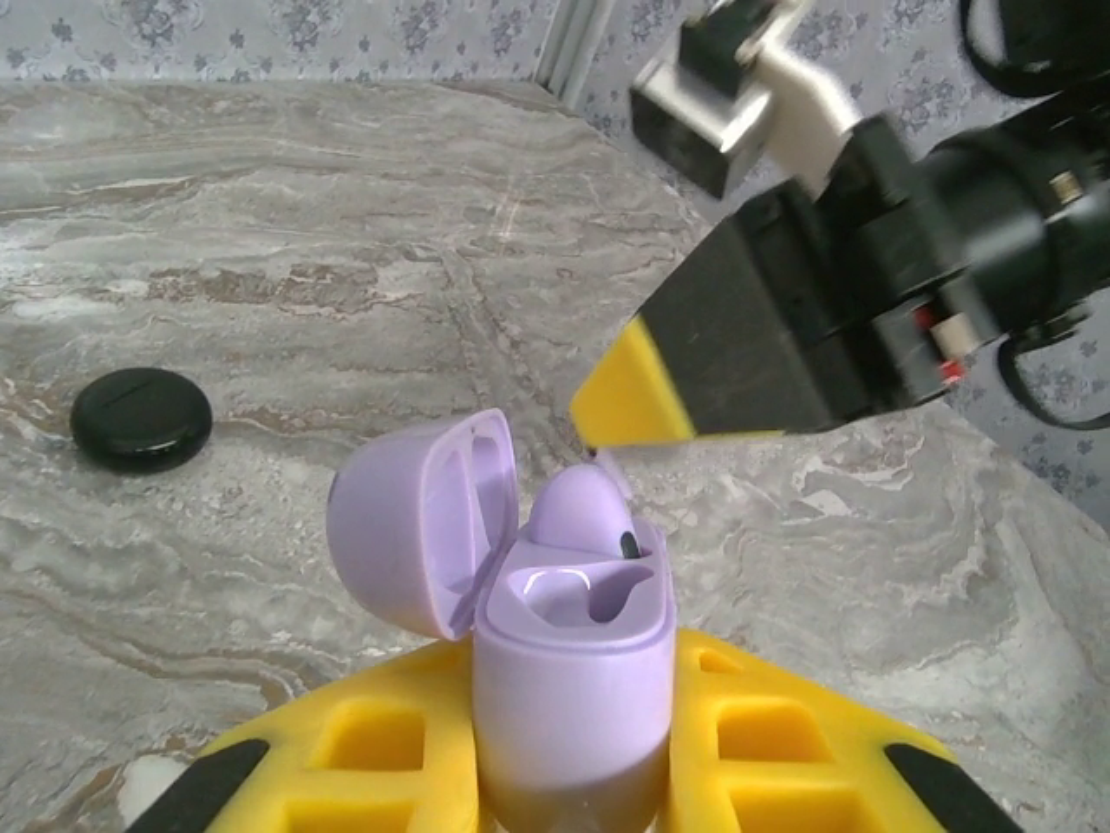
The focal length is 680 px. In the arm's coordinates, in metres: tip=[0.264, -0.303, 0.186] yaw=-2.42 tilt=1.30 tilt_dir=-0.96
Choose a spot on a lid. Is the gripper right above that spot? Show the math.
Lid: pixel (425, 502)
Spot straight below the gripper: (573, 673)
Gap right in the image ≈ -0.028 m
Gap up in the image ≈ -0.001 m
Image right, in the arm's axes = (cos(yaw), sin(yaw)) = (cos(-2.42), sin(-2.42)) = (-0.751, -0.661)
Image up, in the arm's axes = (-sin(yaw), cos(yaw)) = (0.661, -0.751)
Move = gap right × image right + gap up × image up = -0.028 × (-0.751, -0.661) + (-0.001) × (0.661, -0.751) = (0.020, 0.019) m
Target = tip + move = (0.264, -0.303) + (0.020, 0.019) = (0.284, -0.284) m
Length of the move = √(0.020² + 0.019²) = 0.028 m
Lined up (within 0.02 m)? 0.028 ≥ 0.02, so no
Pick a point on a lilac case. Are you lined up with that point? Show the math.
Lilac case: pixel (557, 698)
Spot straight below the gripper: (573, 673)
Gap right in the image ≈ -0.012 m
Gap up in the image ≈ -0.017 m
Image right, in the arm's axes = (cos(yaw), sin(yaw)) = (cos(-2.42), sin(-2.42)) = (-0.751, -0.661)
Image up, in the arm's axes = (-sin(yaw), cos(yaw)) = (0.661, -0.751)
Move = gap right × image right + gap up × image up = -0.012 × (-0.751, -0.661) + (-0.017) × (0.661, -0.751) = (-0.002, 0.021) m
Target = tip + move = (0.264, -0.303) + (-0.002, 0.021) = (0.262, -0.282) m
Length of the move = √((-0.002)² + 0.021²) = 0.021 m
Lined up (within 0.02 m)? 0.021 ≥ 0.02, so no
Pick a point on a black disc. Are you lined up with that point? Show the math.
Black disc: pixel (141, 420)
Spot straight below the gripper: (573, 673)
Gap right in the image ≈ -0.126 m
Gap up in the image ≈ 0.149 m
Image right, in the arm's axes = (cos(yaw), sin(yaw)) = (cos(-2.42), sin(-2.42)) = (-0.751, -0.661)
Image up, in the arm's axes = (-sin(yaw), cos(yaw)) = (0.661, -0.751)
Move = gap right × image right + gap up × image up = -0.126 × (-0.751, -0.661) + 0.149 × (0.661, -0.751) = (0.193, -0.029) m
Target = tip + move = (0.264, -0.303) + (0.193, -0.029) = (0.457, -0.332) m
Length of the move = √(0.193² + (-0.029)²) = 0.195 m
Lined up (within 0.02 m)? 0.195 ≥ 0.02, so no
